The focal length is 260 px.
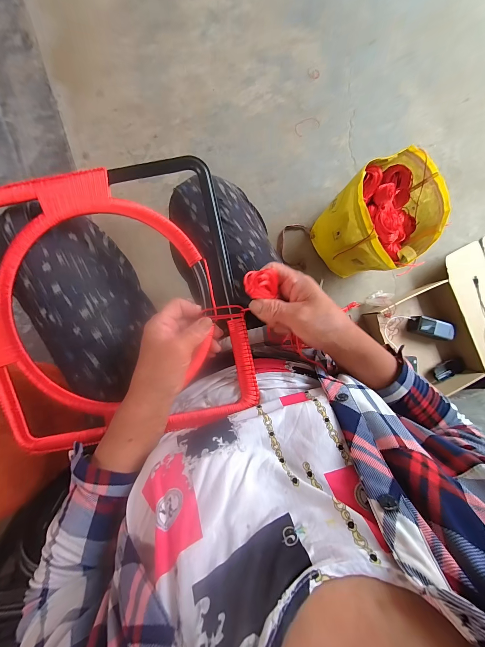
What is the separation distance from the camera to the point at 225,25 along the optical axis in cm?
77.9

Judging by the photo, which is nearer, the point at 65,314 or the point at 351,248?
the point at 65,314

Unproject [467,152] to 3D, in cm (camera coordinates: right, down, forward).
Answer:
(76.2, -57.8, 87.9)

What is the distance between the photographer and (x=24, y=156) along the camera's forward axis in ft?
2.424

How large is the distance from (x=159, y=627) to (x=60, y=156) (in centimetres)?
98.0

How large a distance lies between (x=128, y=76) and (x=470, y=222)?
45.15 inches

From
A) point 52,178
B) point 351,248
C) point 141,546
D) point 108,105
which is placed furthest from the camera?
point 108,105

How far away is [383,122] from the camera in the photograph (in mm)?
814

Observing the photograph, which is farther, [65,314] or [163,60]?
[163,60]

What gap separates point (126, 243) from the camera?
0.723 meters

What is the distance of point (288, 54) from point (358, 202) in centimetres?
59.7

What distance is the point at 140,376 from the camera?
0.282 meters

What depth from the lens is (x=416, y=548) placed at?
0.167m

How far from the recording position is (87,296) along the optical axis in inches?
13.12

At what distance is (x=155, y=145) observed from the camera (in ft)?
2.479

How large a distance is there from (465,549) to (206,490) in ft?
0.608

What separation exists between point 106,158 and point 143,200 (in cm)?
14.9

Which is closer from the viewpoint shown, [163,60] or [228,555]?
[228,555]

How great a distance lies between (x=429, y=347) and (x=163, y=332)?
2.899 ft

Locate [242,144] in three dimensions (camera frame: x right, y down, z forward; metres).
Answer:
(-0.001, -0.532, 0.770)

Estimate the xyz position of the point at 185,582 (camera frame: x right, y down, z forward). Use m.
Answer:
(-0.039, 0.180, 0.180)

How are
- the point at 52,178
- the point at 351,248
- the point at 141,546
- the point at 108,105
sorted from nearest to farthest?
the point at 141,546
the point at 52,178
the point at 351,248
the point at 108,105

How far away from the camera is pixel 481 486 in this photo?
21.9 cm
